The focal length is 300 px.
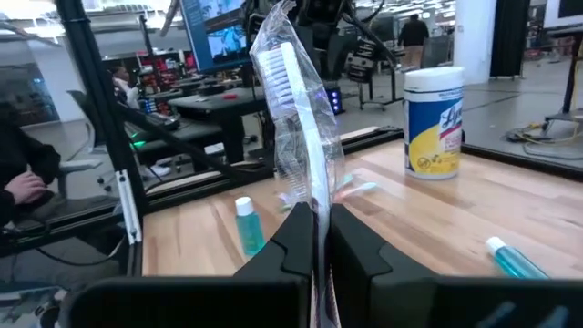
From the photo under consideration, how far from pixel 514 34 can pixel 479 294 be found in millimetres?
7003

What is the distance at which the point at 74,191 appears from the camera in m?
1.429

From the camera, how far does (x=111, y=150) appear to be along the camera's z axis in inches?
22.55

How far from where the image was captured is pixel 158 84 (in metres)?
4.569

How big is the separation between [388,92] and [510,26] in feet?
7.728

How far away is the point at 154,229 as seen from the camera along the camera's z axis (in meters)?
0.573

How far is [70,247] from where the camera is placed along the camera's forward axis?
0.953 meters

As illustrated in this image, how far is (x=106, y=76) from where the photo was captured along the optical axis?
544 mm

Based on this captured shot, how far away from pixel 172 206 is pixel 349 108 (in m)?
5.361

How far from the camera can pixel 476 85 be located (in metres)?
5.739

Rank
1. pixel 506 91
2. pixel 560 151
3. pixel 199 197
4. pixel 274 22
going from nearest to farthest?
pixel 274 22 → pixel 199 197 → pixel 560 151 → pixel 506 91

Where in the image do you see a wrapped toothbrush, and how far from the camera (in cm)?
[296,118], 11.0 cm

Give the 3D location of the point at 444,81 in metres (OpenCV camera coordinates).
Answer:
(0.276, -0.154, 0.534)

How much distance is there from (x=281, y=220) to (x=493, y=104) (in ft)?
17.233

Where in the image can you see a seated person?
(22, 197)

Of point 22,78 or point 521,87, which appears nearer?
point 22,78

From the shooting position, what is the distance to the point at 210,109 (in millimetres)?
1090

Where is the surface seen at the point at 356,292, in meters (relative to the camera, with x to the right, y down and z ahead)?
(0.015, 0.029, 0.066)

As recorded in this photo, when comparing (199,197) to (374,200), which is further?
(199,197)
